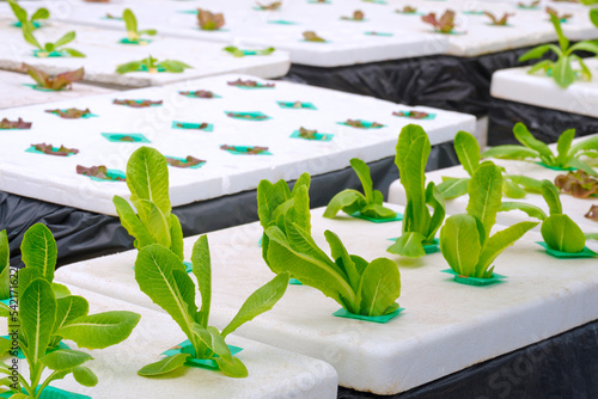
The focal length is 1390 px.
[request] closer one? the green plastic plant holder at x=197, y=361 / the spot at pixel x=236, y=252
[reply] green plastic plant holder at x=197, y=361
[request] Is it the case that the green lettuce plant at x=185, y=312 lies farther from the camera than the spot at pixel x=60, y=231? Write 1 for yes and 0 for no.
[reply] 0
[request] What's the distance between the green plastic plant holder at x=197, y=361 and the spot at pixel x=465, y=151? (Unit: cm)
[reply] 55
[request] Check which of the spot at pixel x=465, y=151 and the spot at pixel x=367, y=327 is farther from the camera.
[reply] spot at pixel x=465, y=151
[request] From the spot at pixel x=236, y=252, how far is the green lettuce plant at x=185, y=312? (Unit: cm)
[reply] 28
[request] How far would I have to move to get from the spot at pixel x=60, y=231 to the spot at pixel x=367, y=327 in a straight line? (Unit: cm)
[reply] 53
